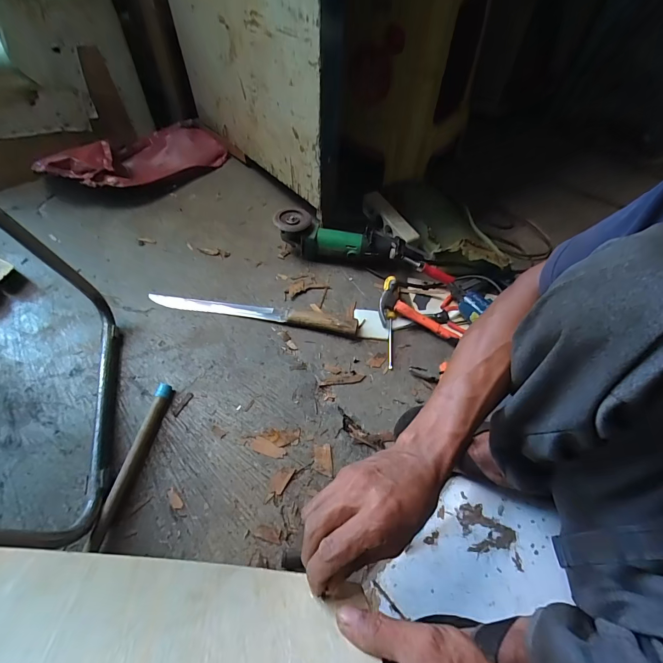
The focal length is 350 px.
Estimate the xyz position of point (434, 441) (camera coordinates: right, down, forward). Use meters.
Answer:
(0.096, 0.103, 0.326)

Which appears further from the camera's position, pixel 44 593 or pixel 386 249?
pixel 386 249

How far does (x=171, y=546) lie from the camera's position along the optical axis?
18.96 inches

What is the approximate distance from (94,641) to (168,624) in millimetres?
40

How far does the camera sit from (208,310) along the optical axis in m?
0.71

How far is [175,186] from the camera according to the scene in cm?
91.6

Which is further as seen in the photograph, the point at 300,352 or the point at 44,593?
the point at 300,352

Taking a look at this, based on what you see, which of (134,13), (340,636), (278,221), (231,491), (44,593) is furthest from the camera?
(134,13)

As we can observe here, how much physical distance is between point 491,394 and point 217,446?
16.64 inches

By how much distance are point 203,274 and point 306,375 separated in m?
0.33

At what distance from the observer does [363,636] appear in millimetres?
244

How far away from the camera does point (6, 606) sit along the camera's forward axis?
0.20 metres

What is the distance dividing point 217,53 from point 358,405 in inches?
32.59

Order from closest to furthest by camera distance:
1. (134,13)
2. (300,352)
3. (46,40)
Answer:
(300,352) → (46,40) → (134,13)

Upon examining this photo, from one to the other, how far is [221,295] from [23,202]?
1.843ft

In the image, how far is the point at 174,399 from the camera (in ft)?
1.97

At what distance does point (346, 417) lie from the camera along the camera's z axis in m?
0.61

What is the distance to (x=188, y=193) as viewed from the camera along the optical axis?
2.978ft

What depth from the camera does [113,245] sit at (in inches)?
31.04

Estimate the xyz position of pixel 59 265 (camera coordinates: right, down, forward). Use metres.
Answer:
(-0.448, -0.109, 0.575)

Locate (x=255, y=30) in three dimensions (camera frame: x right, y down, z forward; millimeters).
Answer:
(-141, -556, 646)

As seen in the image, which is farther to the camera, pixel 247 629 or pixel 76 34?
pixel 76 34

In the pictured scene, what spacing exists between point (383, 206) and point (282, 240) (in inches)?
10.75
